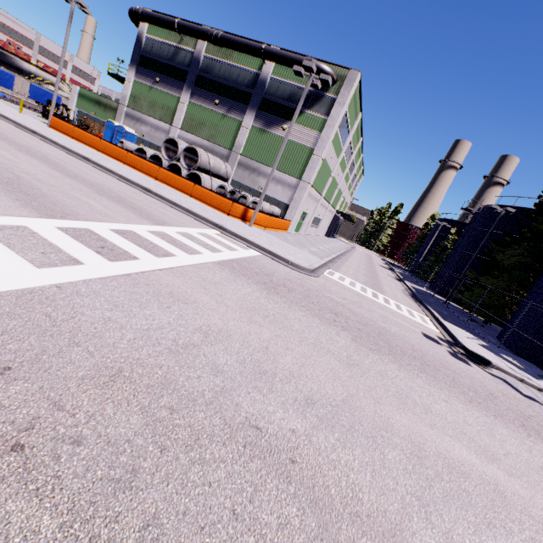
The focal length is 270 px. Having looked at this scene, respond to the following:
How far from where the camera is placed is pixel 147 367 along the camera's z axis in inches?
141

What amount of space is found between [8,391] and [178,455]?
68.4 inches

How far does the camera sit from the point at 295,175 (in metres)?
26.2

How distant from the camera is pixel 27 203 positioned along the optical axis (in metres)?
6.99

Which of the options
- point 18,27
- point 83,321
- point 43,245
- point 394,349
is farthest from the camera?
point 18,27

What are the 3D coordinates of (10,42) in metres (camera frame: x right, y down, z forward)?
(-59.73, -52.35, 62.16)

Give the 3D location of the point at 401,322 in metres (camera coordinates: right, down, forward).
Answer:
(5.83, 2.30, 12.15)

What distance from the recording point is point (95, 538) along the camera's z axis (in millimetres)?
1935

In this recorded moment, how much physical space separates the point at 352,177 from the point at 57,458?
2135 inches

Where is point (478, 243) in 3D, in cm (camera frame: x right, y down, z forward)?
(2442, -336, 3209)

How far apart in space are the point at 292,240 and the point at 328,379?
1911 centimetres

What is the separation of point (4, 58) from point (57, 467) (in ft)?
324

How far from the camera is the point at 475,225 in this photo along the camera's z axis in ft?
111

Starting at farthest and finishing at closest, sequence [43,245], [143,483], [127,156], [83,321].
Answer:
[127,156] > [43,245] > [83,321] > [143,483]

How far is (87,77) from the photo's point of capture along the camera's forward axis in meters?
78.6

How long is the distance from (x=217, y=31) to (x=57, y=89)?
49.3 ft

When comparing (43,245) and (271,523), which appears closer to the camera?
(271,523)

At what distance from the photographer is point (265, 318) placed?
6.56 m

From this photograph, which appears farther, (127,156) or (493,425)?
(127,156)

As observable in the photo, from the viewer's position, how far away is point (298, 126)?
2567 centimetres

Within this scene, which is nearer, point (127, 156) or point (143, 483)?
point (143, 483)

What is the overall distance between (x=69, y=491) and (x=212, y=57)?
35016 mm

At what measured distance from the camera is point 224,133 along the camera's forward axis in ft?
92.4
